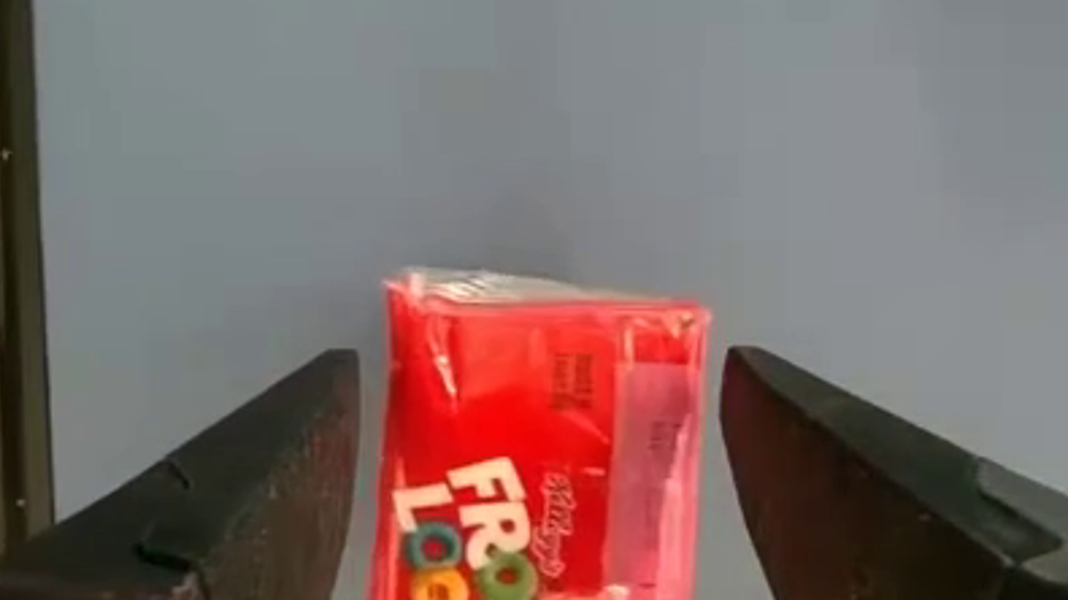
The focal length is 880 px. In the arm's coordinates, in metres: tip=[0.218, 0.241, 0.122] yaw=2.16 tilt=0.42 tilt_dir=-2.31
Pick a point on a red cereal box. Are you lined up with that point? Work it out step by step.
Red cereal box: pixel (542, 441)
Spot straight below the gripper: (561, 392)
Offset right in the image ≈ -0.002 m
Offset up in the image ≈ -0.006 m
Image right, in the arm's axes = (cos(yaw), sin(yaw)) = (cos(2.16), sin(2.16)) = (-0.556, 0.831)
Image up, in the arm's axes = (-sin(yaw), cos(yaw)) = (-0.831, -0.556)
Move = offset right × image right + offset up × image up = -0.002 × (-0.556, 0.831) + (-0.006) × (-0.831, -0.556) = (0.006, 0.002) m
Goal = tip + move = (0.218, 0.241) + (0.006, 0.002) = (0.224, 0.243) m
Distance to move = √(0.006² + 0.002²) = 0.006 m
Lined up (within 0.02 m)? 0.006 < 0.02, so yes
